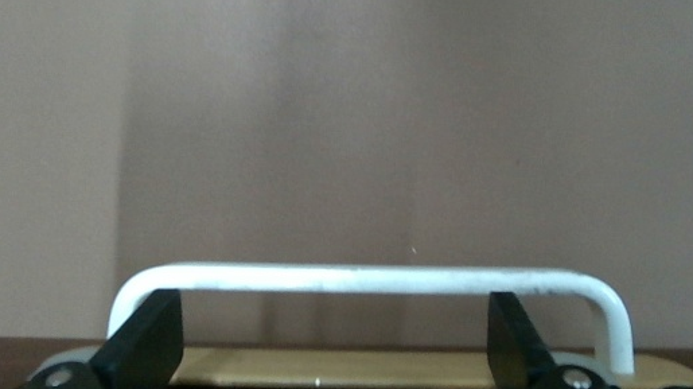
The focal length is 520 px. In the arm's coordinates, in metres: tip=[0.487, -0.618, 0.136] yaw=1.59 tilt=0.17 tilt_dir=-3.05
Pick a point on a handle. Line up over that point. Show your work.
Handle: pixel (365, 279)
Going straight down, the gripper lands at: (354, 246)
Error right in the image ≈ 0.009 m
Error up in the image ≈ 0.010 m, after correcting for the viewing angle (in raw pixels, the point is below the landing spot)
Image right, in the arm's axes = (cos(yaw), sin(yaw)) = (cos(1.59), sin(1.59)) = (-0.019, 1.000)
Image up, in the arm's axes = (-sin(yaw), cos(yaw)) = (-1.000, -0.019)
Move = error right · image right + error up · image up = 0.009 · (-0.019, 1.000) + 0.010 · (-1.000, -0.019) = (-0.010, 0.009) m
New position = tip + move = (0.487, -0.618) + (-0.010, 0.009) = (0.477, -0.609) m
Distance to move = √((-0.010)² + 0.009²) = 0.013 m
Lined up before moving (within 0.02 m)? 0.013 < 0.02, so yes
